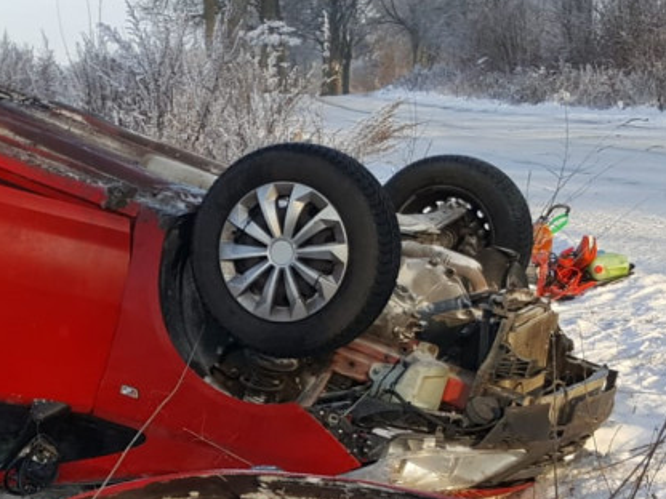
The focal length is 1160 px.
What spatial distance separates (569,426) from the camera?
3516 mm

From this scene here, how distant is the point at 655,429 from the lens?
4.11m

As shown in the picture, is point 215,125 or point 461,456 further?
point 215,125

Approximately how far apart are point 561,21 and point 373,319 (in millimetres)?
23353

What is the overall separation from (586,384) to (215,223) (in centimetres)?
124

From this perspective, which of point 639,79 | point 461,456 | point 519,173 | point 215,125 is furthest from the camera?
point 639,79

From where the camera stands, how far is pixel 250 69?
8.97 meters

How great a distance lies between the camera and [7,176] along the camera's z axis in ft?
11.4

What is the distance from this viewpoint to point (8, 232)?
3376mm

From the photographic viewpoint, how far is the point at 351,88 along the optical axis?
47.4m

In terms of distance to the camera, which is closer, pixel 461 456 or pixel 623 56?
pixel 461 456

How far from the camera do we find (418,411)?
3362 millimetres

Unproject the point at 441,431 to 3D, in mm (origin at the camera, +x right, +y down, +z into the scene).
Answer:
(310, 526, 3370)

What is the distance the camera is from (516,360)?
142 inches

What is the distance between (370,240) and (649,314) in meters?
2.67

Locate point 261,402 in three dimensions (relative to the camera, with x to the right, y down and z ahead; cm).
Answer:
(-21, 45, 340)

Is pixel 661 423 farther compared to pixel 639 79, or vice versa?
pixel 639 79

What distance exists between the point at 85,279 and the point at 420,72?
35052 millimetres

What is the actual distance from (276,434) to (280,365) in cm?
22

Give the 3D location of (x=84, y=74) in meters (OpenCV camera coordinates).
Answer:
(-1.94, -1.37, 9.03)

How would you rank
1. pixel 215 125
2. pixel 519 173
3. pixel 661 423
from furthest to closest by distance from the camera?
pixel 519 173
pixel 215 125
pixel 661 423

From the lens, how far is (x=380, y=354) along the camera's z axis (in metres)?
3.54

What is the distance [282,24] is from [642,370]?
758 centimetres
